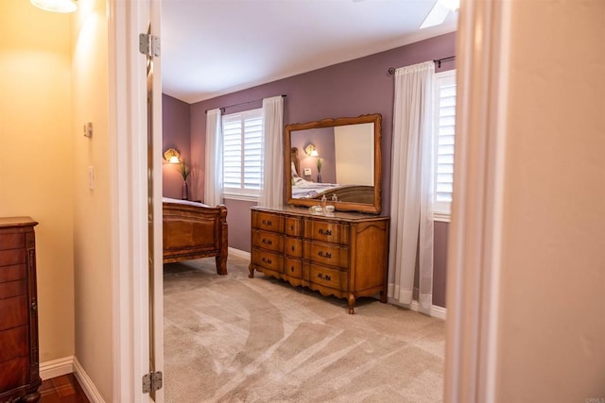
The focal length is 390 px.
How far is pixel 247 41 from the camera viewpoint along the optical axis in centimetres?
425

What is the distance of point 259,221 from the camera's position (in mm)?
4688

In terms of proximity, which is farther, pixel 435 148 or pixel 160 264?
pixel 435 148

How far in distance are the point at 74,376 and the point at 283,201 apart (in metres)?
3.27

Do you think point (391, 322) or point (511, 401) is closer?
point (511, 401)

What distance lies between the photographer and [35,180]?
224 centimetres

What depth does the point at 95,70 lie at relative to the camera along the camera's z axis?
6.07 feet

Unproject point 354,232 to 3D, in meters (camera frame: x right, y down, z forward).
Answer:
(0.49, 0.29, 3.61)

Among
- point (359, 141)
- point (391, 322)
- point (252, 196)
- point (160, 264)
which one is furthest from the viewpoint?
point (252, 196)

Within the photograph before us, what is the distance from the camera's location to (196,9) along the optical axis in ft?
12.0

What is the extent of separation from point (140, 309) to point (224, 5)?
2874 millimetres

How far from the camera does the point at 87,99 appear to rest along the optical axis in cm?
200

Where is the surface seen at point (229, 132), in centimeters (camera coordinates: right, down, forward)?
(-118, -111, 628)

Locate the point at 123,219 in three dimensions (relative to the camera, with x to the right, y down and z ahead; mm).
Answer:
(-766, 77, 1664)

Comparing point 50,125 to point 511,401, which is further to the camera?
point 50,125

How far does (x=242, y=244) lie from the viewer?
606 centimetres

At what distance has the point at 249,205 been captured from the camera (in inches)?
235

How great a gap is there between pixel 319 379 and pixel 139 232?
1.43m

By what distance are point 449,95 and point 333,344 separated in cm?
234

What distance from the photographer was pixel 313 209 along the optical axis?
444 centimetres

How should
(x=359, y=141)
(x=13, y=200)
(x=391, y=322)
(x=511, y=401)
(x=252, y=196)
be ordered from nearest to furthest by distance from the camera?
(x=511, y=401) → (x=13, y=200) → (x=391, y=322) → (x=359, y=141) → (x=252, y=196)

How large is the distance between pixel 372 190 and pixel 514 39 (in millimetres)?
3449

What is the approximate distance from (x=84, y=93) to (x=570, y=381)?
2.29 m
